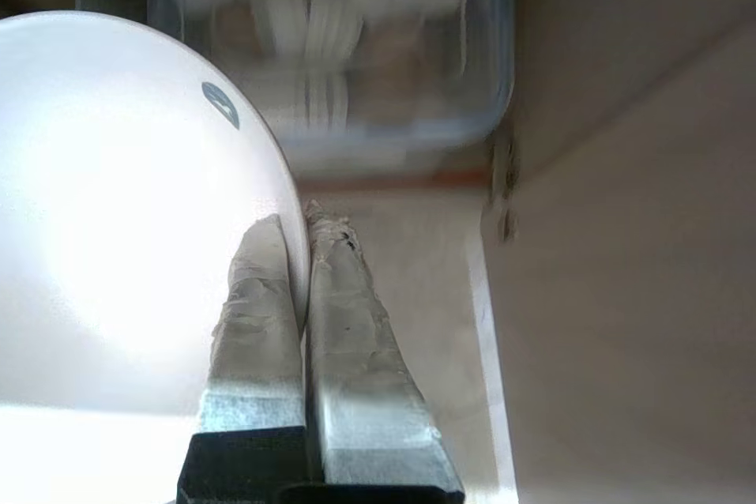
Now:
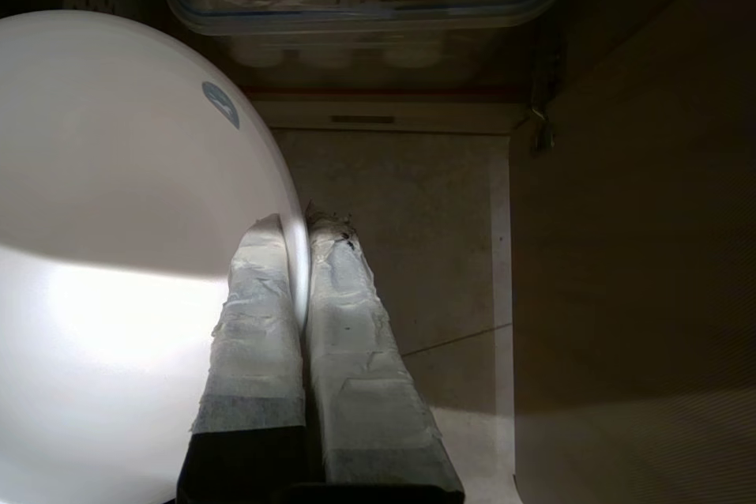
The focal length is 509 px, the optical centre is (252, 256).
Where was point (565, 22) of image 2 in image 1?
[513, 127]
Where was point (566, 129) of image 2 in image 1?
[526, 223]
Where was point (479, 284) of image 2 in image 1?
[468, 358]
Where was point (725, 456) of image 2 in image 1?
out of view
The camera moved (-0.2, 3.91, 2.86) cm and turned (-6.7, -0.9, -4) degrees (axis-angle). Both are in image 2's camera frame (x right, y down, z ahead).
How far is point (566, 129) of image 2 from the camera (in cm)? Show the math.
Match in image 1: (526, 223)
Lens distortion: small
Corrected for the turn = (526, 223) rotated by (6.7, 0.9, 4) degrees = (544, 182)
Disparity in y = 182 − 129 = 53 px
Pixels from centre = 182 − 256 = -74 px
Depth = (focal length × move down − pixels from centre × move ahead) / disparity = (509 × 3.91 − (-74) × 2.86) / 53 = (1990.19 − (-211.64)) / 53 = 2201.83 / 53 = 41.5 cm
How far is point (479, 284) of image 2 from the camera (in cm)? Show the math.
Match in image 1: (468, 358)
Lens distortion: small
Corrected for the turn = (468, 358) rotated by (6.7, 0.9, 4) degrees = (468, 313)
Disparity in y = 313 − 284 = 29 px
Pixels from centre = 313 − 256 = 57 px
Depth = (focal length × move down − pixels from centre × move ahead) / disparity = (509 × 3.91 − 57 × 2.86) / 29 = (1990.19 − 163.02) / 29 = 1827.17 / 29 = 63.0 cm
